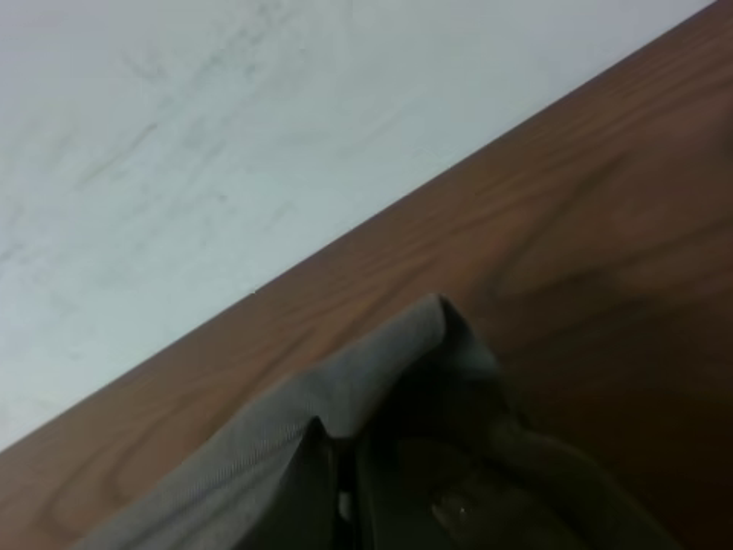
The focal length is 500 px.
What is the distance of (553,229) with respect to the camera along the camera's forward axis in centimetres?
25.4

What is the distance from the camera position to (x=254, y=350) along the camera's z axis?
346 millimetres

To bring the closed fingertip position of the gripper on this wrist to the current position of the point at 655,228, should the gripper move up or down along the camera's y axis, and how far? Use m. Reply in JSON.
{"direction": "up", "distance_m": 0.055}

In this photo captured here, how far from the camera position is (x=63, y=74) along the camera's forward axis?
246 mm

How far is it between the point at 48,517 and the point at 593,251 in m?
0.452

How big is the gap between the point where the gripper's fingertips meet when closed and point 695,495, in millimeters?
140

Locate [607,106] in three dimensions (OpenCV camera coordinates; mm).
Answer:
(132, -93, 275)

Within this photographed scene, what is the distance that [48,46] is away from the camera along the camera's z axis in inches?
9.30

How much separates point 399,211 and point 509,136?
82 mm

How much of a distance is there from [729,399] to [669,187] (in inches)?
3.93

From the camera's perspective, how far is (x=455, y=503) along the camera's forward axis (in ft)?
0.673

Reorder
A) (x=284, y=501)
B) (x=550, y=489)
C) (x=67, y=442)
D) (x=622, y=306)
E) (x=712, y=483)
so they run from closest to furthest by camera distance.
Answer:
(x=284, y=501)
(x=712, y=483)
(x=550, y=489)
(x=622, y=306)
(x=67, y=442)

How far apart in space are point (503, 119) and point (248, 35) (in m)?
0.156

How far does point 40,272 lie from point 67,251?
32 mm

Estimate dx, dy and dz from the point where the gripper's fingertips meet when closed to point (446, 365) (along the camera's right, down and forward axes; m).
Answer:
(0.043, 0.010, 0.149)

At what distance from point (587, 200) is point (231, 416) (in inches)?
9.85

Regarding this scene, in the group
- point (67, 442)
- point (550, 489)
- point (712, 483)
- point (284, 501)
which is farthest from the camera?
point (67, 442)

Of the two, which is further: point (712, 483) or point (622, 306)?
point (622, 306)

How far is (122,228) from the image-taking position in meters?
0.321

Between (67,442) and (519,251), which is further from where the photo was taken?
(67,442)

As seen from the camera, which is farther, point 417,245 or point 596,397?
point 417,245

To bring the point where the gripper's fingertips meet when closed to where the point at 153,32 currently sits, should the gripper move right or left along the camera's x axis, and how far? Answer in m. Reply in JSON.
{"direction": "left", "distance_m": 0.102}

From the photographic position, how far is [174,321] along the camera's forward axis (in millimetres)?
397

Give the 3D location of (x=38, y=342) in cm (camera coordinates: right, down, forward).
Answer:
(-26.8, 5.6, 39.2)

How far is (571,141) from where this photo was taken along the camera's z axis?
27.7cm

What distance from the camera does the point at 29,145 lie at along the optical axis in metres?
0.271

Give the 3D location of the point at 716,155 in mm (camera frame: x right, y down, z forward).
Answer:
(156, -53, 224)
